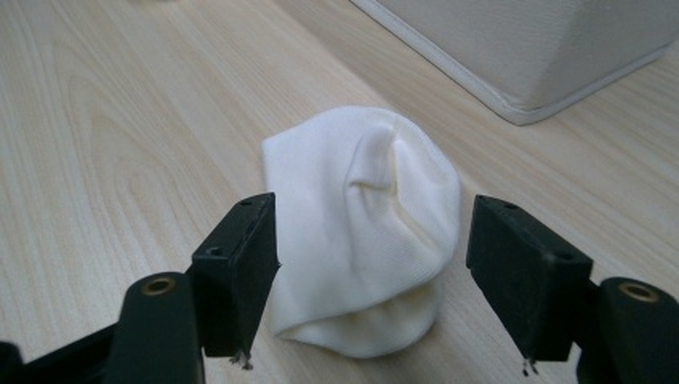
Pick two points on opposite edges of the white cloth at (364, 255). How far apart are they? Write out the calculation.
Actual span ≈ 9.7 cm
Edges: (358, 107), (369, 356)
Span in pixels = √((369 - 358)² + (356 - 107)²) = 249 px
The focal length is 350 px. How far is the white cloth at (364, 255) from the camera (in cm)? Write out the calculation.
Distance = focal length · actual span / span in pixels = 350 · 9.7 / 249 = 13.6 cm
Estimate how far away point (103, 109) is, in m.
0.192
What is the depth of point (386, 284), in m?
0.114
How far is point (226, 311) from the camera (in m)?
0.068
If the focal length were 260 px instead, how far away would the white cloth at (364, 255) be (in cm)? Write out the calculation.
Distance = focal length · actual span / span in pixels = 260 · 9.7 / 249 = 10.1 cm
